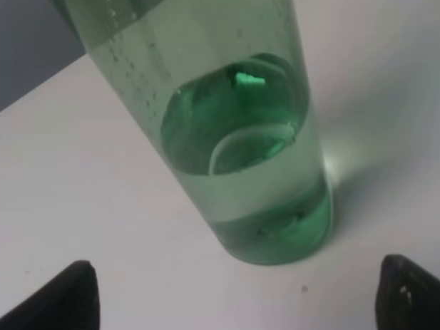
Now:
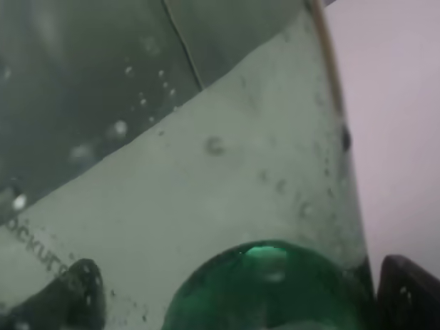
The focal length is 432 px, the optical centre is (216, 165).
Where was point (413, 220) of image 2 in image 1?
[368, 70]
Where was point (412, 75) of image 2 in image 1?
out of view
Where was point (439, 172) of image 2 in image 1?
[395, 33]
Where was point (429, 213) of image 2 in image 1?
[381, 64]
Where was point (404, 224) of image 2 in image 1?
[361, 73]
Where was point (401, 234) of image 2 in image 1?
[357, 80]
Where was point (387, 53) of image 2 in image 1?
out of view
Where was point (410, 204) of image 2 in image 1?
[368, 58]
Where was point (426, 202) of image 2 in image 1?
[380, 56]
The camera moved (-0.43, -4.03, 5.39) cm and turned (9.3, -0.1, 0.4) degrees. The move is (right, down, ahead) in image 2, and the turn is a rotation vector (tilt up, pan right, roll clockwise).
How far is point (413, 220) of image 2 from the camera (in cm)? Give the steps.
Same point in image 1: (368, 70)
Lens distortion: small
Without the rotation = (368, 70) rotated by (-9.3, 0.1, -0.4) degrees = (365, 141)
Disparity in y = 141 - 220 = -79 px
Pixels from centre = 141 - 165 = -24 px
Depth = (focal length * move down - pixels from centre * move ahead) / disparity = (432 * (-4.03) - (-24) * 5.39) / (-79) = (-1740.96 - (-129.36)) / (-79) = -1611.6 / (-79) = 20.4 cm
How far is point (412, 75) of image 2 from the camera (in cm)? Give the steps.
Same point in image 1: out of view, so can't triangulate
Estimated depth ~ 29.3 cm
